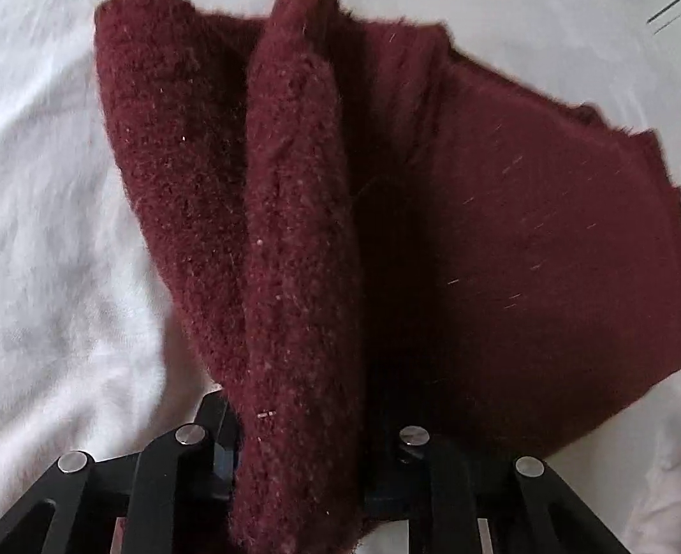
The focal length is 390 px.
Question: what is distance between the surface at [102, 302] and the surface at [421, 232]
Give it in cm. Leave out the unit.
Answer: 13.3

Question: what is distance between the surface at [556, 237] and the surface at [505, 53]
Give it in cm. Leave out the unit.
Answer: 16.0

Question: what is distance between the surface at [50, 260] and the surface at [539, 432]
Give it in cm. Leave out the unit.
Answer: 23.1

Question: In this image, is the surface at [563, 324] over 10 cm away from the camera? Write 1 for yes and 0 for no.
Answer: 1

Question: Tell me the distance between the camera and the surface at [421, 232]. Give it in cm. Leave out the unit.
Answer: 15.9

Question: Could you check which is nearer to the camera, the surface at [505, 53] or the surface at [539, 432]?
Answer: surface at [539, 432]

